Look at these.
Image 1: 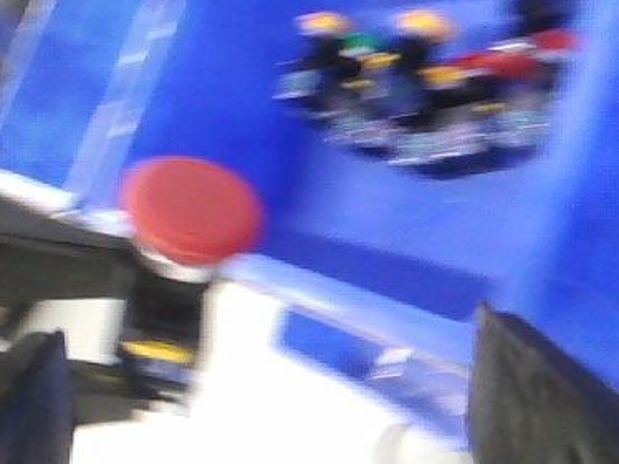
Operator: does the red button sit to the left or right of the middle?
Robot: left
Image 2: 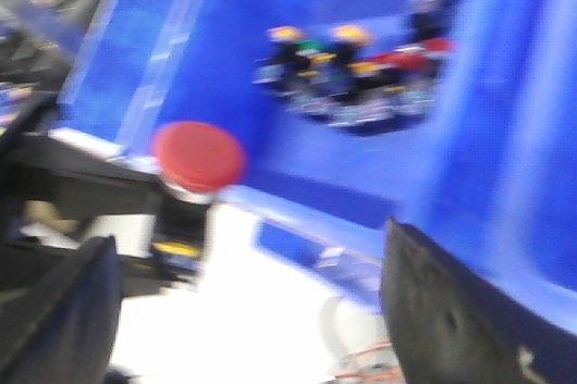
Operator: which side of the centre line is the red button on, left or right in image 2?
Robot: left
